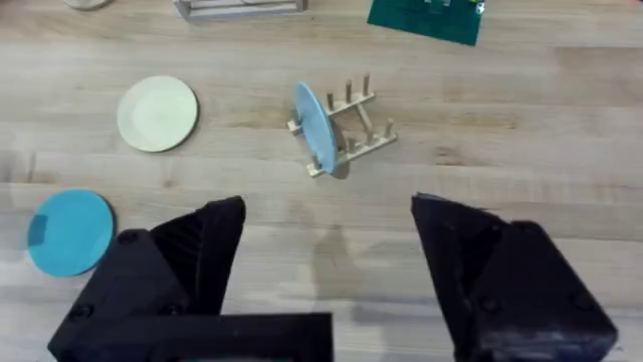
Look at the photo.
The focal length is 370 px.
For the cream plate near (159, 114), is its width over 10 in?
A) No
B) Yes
A)
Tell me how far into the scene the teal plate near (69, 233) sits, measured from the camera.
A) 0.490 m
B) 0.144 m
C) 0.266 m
A)
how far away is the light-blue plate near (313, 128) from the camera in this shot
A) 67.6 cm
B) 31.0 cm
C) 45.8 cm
C)
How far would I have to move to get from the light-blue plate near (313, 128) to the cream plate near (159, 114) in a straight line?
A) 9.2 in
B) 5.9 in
A)
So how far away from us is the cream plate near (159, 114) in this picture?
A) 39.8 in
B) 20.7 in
B)
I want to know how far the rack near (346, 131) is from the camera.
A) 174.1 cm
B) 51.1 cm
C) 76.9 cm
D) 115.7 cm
B)
